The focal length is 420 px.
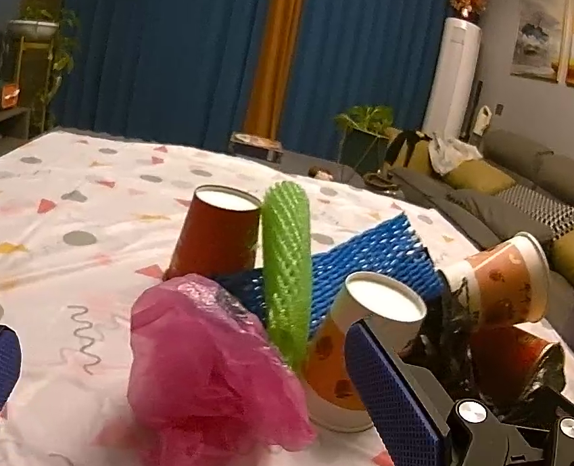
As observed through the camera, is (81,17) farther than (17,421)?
Yes

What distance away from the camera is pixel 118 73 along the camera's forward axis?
9.445ft

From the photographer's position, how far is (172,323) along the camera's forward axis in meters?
0.164

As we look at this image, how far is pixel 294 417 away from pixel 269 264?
10.2 centimetres

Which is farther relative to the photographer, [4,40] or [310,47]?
[310,47]

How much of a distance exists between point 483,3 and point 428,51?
72.1 centimetres

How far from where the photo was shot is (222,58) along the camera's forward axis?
9.857 ft

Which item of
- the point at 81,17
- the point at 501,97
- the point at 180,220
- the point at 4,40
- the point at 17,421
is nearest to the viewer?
the point at 17,421

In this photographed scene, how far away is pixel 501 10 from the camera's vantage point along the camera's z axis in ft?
9.267

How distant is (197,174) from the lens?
0.605m

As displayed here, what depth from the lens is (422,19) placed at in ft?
10.262

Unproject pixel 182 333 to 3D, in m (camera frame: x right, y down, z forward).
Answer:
(-0.043, 0.043, 0.166)

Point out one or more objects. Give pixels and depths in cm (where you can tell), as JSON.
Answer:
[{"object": "blue foam net", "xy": [363, 258]}, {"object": "green foam net", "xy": [287, 258]}, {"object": "orange paper cup", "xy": [330, 366], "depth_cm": 22.7}, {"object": "patterned tablecloth", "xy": [26, 258], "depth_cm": 28.3}, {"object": "red cup", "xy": [218, 235], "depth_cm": 28.5}, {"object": "crumpled pink plastic bag", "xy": [209, 387], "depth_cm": 17.8}]

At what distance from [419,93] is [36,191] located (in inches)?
138.66

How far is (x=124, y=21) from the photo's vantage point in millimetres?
2729

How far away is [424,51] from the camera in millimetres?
3239

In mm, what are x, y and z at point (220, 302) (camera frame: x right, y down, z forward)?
(-27, 29, 171)

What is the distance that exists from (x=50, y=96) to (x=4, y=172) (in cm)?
194.6
